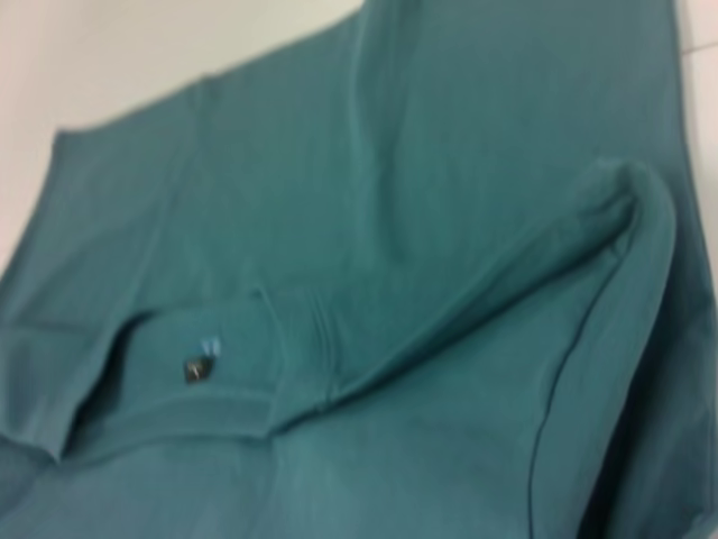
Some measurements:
Which is the more distant of pixel (698,422) and the folded shirt at (425,202)? the folded shirt at (425,202)
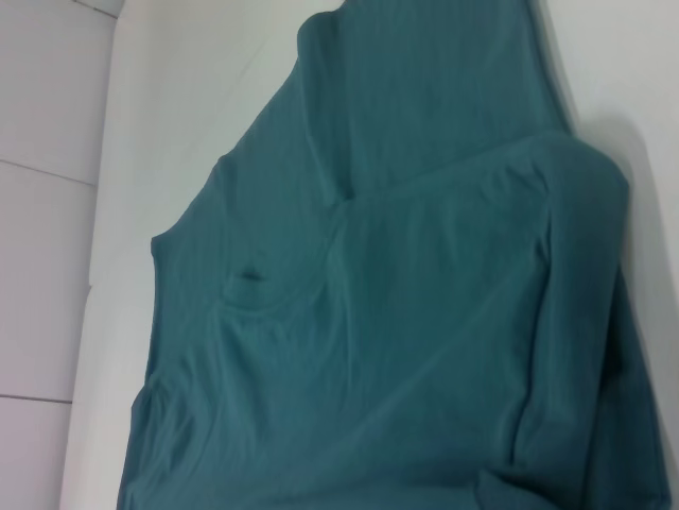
Which is the more distant of pixel (476,435) and the shirt at (393,320)? the shirt at (393,320)
